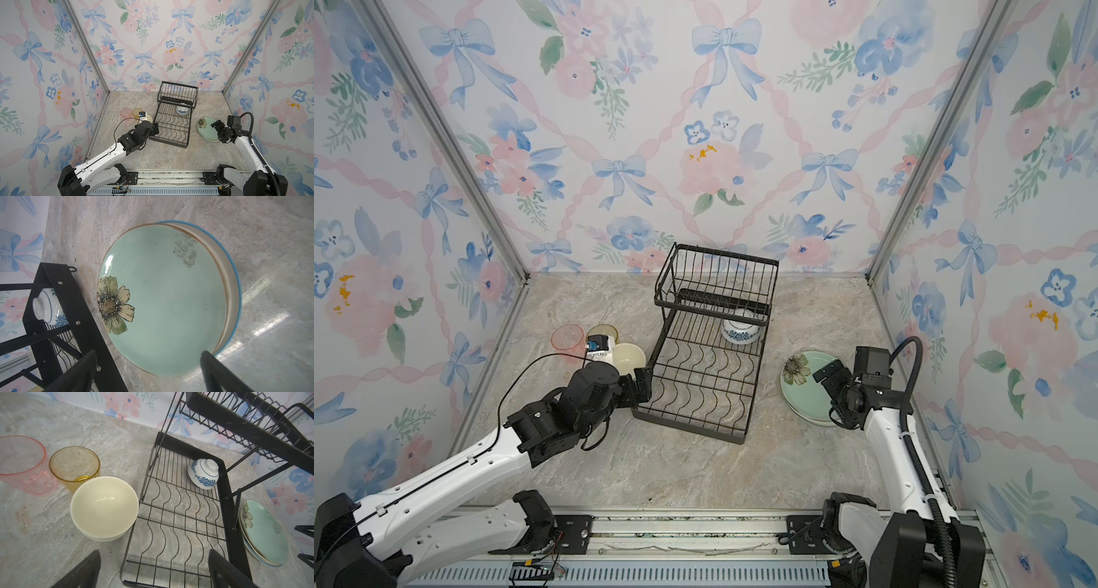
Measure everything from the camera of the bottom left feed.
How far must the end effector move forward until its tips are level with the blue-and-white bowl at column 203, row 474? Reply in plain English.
That'd be 28.3 centimetres.
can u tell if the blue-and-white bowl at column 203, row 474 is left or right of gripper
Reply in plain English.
I'd say right.
